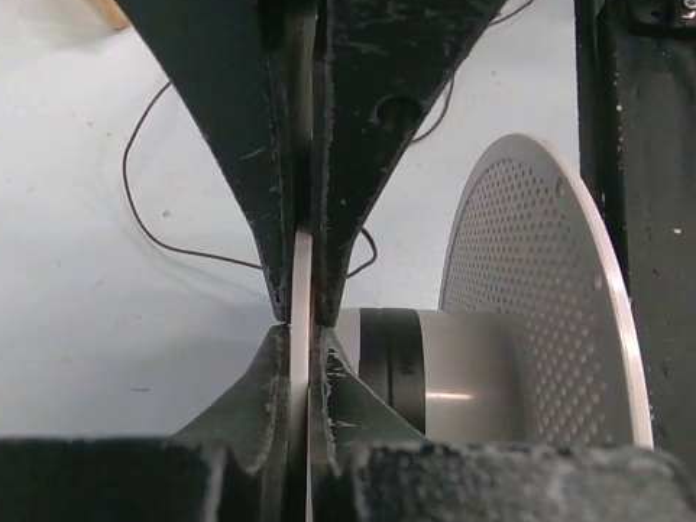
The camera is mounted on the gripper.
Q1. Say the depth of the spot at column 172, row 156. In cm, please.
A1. 34.9

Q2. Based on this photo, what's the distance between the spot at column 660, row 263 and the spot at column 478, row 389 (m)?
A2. 0.224

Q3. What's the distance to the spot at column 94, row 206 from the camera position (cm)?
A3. 33.2

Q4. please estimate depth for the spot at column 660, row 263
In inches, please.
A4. 13.4

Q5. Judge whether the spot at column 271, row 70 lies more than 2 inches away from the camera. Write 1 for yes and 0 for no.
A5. 1

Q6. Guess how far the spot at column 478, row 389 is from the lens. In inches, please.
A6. 6.7

